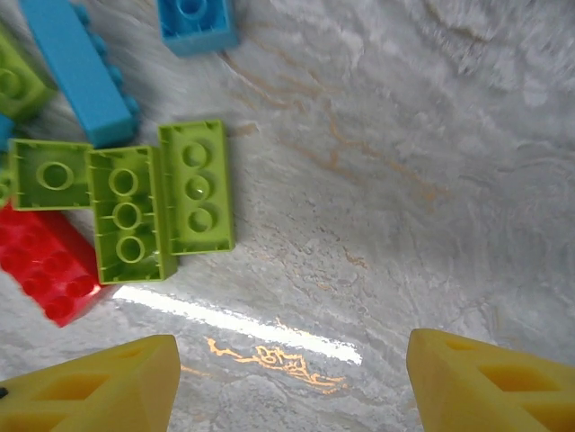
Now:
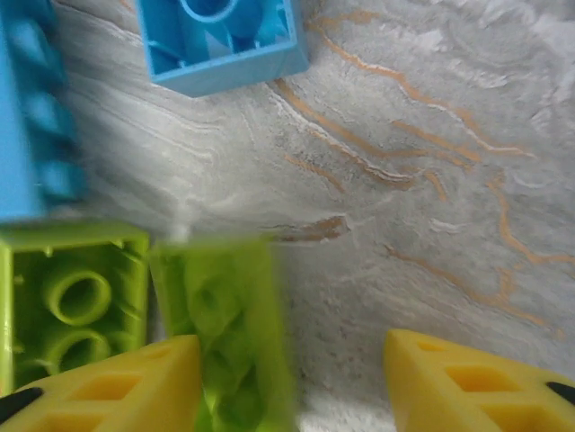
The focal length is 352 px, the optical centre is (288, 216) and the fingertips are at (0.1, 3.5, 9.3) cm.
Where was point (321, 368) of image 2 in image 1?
[242, 208]
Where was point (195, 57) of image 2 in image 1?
[182, 32]
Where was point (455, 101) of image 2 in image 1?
[308, 66]
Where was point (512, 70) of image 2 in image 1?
[332, 53]
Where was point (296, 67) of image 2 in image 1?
[231, 44]
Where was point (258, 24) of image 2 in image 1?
[213, 21]
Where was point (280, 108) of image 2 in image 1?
[224, 66]
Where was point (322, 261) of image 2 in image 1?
[244, 147]
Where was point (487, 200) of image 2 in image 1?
[324, 114]
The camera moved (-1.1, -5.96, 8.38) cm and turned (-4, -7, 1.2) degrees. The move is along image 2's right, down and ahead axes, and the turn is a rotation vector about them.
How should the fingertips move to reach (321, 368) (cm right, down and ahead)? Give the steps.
Same point in image 1: (242, 208)
Lens distortion: small
Corrected for the turn = (242, 208) rotated by (4, 7, -1.2) degrees = (285, 184)
Disparity in y = 184 − 368 = -184 px
Pixels from centre = 184 − 216 = -32 px
Depth = (focal length × move down − pixels from centre × move ahead) ÷ disparity = (352 × (-5.96) − (-32) × 8.38) ÷ (-184) = (-2097.92 − (-268.16)) ÷ (-184) = -1829.76 ÷ (-184) = 9.9 cm
Right of the camera = (x − centre x) × depth ÷ focal length = (321 − 288) × 9.9 ÷ 352 = 0.9 cm
Down from the camera = (y − centre y) × depth ÷ focal length = (368 − 216) × 9.9 ÷ 352 = 4.3 cm
Offset = (right, down, depth) − fingertips = (0.9, 4.3, 9.9) − (0.1, 3.5, 9.3) = (0.8, 0.8, 0.6) cm
Would closing now pinch that exact spot? yes
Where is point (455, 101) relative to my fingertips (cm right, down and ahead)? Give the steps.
Same point in image 1: (308, 66)
Lens distortion: small
Corrected for the turn = (308, 66) rotated by (4, 7, -1.2) degrees = (350, 33)
Disparity in x = 350 − 455 = -105 px
Pixels from centre = 350 − 288 = 62 px
Depth = (focal length × move right − pixels from centre × move ahead) ÷ disparity = (352 × (-1.1) − 62 × 8.38) ÷ (-105) = (-387.2 − 519.56) ÷ (-105) = -906.76 ÷ (-105) = 8.6 cm
Right of the camera = (x − centre x) × depth ÷ focal length = (455 − 288) × 8.6 ÷ 352 = 4.1 cm
Down from the camera = (y − centre y) × depth ÷ focal length = (101 − 216) × 8.6 ÷ 352 = -2.8 cm
Offset = (right, down, depth) − fingertips = (4.1, -2.8, 8.6) − (0.1, 3.5, 9.3) = (4.0, -6.3, -0.7) cm
Would closing now pinch that exact spot? no
